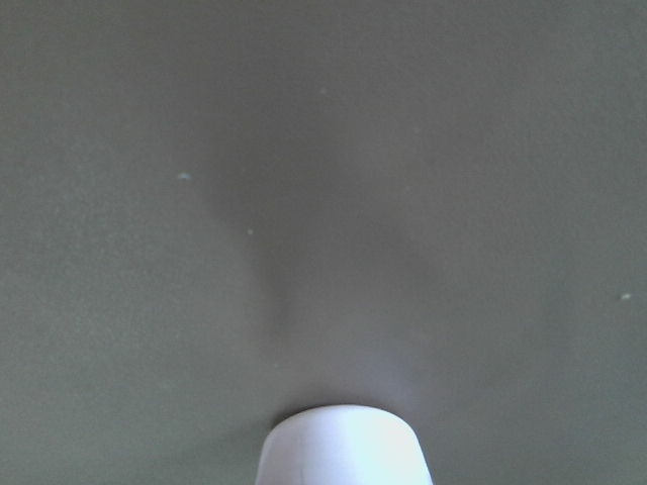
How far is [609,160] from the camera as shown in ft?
0.338

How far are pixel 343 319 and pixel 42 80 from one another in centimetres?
9.2

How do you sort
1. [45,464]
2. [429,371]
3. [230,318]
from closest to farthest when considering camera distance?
1. [230,318]
2. [429,371]
3. [45,464]

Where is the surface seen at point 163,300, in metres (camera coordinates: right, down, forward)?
(-0.043, 0.015, 0.127)

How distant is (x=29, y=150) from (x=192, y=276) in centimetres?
4.6

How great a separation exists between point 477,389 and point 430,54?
12.1 cm

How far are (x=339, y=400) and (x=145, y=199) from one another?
0.100 metres

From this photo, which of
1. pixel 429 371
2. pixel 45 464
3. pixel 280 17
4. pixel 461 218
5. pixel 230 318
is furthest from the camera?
pixel 45 464

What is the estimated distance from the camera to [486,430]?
0.185 m

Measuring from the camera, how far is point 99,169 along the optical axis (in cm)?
9.9

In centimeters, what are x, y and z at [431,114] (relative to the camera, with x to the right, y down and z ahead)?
(2.1, -2.6, 9.4)

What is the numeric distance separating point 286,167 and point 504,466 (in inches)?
7.12

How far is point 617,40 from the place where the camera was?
0.086 metres

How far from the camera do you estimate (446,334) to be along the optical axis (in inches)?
5.61

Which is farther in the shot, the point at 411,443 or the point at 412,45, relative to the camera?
the point at 411,443

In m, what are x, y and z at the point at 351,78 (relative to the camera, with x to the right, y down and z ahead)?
(0.005, -0.031, 0.088)

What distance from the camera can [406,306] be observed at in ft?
0.436

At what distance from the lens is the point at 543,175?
0.105m

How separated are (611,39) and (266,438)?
0.166 meters

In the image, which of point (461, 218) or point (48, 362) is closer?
point (461, 218)

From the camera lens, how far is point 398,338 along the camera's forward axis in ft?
0.469

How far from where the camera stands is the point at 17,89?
87mm

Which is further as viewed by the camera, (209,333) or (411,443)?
(411,443)
